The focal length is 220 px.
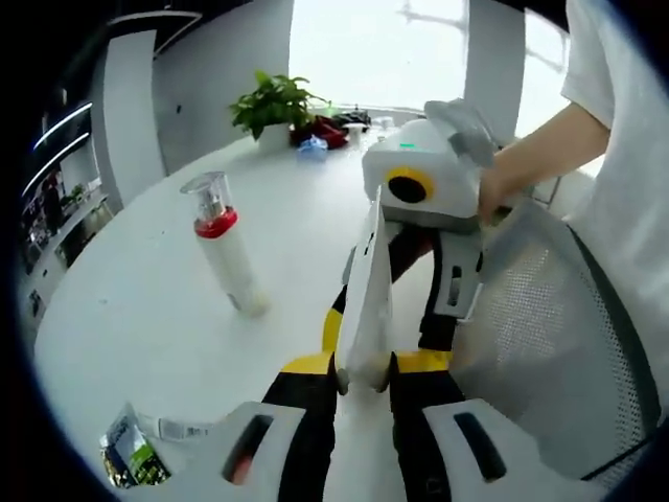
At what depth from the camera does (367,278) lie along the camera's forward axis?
3.44 inches

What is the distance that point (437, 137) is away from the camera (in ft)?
0.341

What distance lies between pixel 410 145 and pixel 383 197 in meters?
0.039

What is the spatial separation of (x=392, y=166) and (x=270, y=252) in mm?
272

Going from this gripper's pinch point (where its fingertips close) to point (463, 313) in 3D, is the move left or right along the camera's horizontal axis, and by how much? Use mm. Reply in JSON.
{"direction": "right", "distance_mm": 72}

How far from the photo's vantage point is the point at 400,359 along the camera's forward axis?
9.6cm

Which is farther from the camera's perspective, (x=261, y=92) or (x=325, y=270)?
(x=261, y=92)

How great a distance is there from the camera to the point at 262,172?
62.4cm

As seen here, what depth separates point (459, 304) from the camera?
130mm

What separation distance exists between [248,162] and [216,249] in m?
0.726

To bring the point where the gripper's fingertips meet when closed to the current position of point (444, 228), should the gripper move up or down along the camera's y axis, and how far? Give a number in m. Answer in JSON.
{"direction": "up", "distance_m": 0.071}

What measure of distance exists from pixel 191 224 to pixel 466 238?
521mm

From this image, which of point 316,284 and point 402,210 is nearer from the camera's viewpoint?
point 402,210

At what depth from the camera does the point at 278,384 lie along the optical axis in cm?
7.5

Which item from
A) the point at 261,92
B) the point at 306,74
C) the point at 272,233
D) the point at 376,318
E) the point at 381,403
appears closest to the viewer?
the point at 376,318

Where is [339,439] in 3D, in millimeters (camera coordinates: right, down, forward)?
(-15, 160, 146)

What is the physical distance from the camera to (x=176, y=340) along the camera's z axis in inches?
7.78

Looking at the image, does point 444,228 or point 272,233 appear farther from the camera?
point 272,233

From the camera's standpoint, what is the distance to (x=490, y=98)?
4.495ft

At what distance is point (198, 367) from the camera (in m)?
0.179

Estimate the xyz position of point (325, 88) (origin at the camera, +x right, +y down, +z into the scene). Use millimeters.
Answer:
(-308, -1685, 1717)

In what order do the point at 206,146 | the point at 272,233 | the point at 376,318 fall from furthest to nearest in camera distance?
the point at 206,146, the point at 272,233, the point at 376,318

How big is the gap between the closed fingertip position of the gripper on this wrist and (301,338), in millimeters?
123

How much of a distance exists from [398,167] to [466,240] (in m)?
0.071

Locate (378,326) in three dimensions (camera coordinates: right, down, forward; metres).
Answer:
(0.010, 0.029, 0.091)

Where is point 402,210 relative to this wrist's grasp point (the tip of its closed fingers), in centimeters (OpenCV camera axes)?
(3.3, -8.2, 1.9)

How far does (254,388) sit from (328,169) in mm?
594
